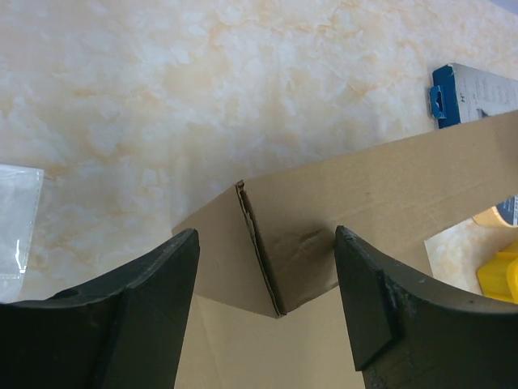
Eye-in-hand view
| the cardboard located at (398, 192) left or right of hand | Right. |
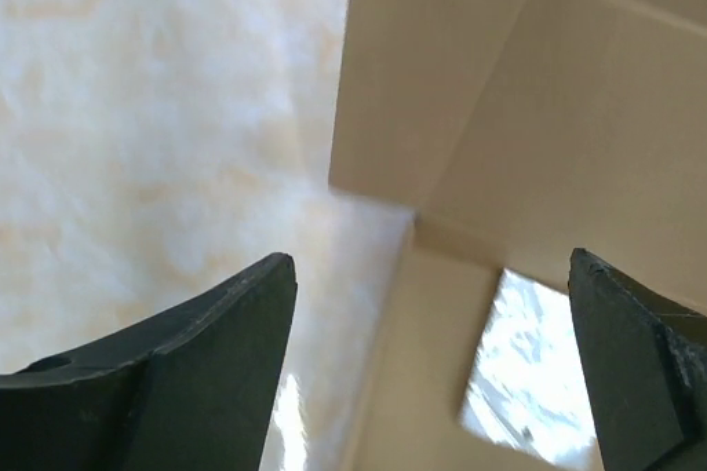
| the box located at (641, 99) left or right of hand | Right. |
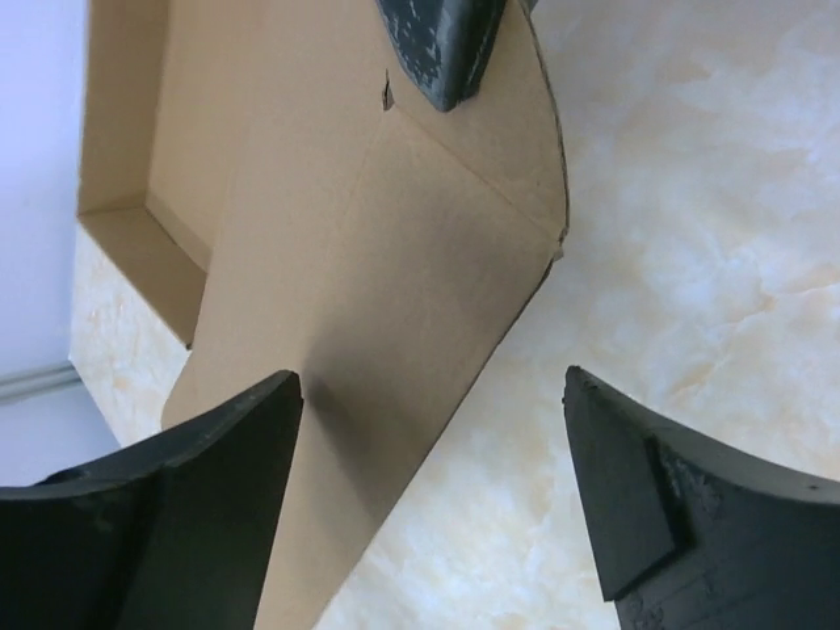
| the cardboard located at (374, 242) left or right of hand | Left. |
